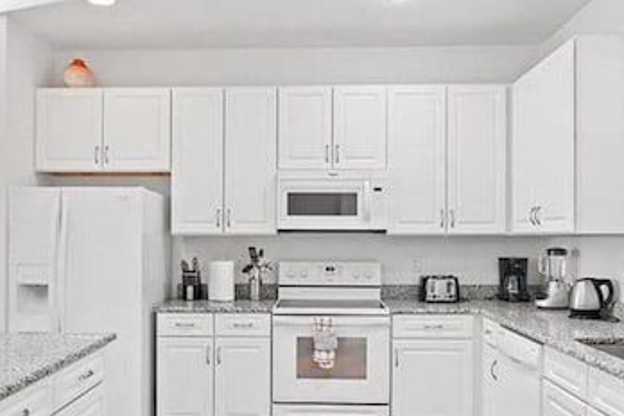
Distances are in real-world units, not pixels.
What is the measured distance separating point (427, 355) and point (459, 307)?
386mm

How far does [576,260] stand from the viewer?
392cm

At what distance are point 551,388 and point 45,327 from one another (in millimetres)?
2891

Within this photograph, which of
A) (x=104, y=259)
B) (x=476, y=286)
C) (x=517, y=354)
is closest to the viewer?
(x=517, y=354)

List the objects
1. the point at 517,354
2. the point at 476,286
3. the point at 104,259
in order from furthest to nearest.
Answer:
1. the point at 476,286
2. the point at 104,259
3. the point at 517,354

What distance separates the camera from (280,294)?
449 cm

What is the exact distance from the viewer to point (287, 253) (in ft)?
15.1

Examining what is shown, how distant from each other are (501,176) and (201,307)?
7.11ft

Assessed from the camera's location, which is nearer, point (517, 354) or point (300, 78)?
point (517, 354)

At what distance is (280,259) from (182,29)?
1731mm

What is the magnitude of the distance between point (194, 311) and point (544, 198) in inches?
87.1

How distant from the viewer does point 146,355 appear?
3861 millimetres

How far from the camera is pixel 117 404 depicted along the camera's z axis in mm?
3760

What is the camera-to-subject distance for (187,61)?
467 centimetres

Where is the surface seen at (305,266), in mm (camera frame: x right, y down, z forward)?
(-47, 423, 4500)

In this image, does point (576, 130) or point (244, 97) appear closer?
point (576, 130)

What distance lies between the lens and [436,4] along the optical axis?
12.4 ft

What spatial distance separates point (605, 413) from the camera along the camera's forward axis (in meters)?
2.23

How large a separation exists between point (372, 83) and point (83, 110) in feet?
6.75

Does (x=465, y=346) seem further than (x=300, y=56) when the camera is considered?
No

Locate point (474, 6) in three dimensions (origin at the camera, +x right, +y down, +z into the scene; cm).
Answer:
(96, -119, 381)

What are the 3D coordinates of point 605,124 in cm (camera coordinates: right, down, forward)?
(149, -42, 326)

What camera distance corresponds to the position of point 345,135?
4.28 meters
